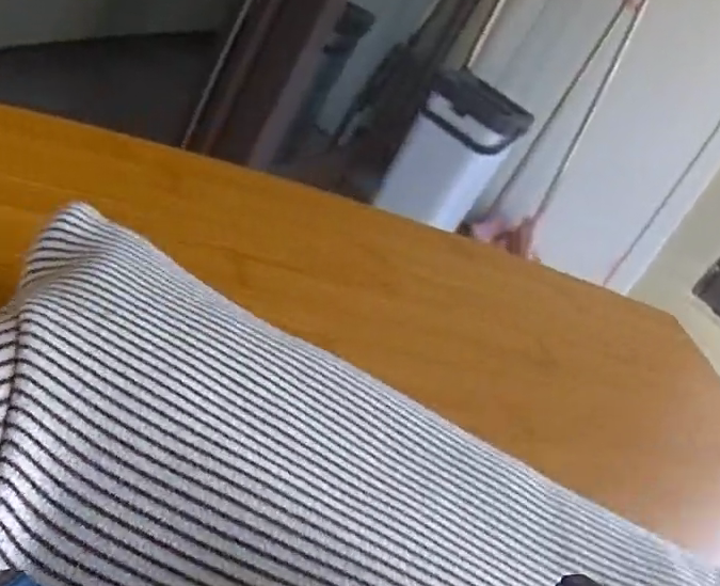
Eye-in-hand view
Range to the spot at pixel 190,40?
=> ~6 ft
